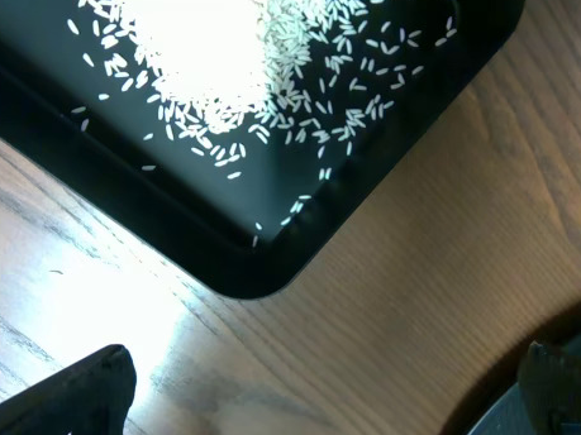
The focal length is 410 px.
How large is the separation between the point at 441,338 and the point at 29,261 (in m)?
0.227

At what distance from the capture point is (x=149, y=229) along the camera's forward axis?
0.599 ft

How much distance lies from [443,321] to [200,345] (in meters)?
0.141

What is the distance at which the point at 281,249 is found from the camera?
20.5cm

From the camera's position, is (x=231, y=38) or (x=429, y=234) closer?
(x=231, y=38)

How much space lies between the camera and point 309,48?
19.3 centimetres

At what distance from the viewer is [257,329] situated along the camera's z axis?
231 millimetres

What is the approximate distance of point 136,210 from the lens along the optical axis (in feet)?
0.613

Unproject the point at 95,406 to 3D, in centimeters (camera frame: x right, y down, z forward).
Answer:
(-3.8, 3.7, 8.4)

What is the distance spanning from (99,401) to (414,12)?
7.82 inches

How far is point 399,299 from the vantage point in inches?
9.15

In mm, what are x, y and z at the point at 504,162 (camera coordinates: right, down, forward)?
(118, -30, 217)

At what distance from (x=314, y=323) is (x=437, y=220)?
90mm

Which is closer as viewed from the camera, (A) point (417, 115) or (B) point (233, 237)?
(A) point (417, 115)

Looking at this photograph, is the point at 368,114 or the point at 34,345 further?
the point at 34,345

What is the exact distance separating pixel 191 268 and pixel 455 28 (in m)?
0.168

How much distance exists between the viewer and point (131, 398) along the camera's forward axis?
0.100 metres

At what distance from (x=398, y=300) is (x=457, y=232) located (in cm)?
5.2

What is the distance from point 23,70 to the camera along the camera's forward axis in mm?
190

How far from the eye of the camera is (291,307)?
23.0 centimetres

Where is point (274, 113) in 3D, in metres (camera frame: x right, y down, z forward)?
(-0.008, -0.050, 0.200)
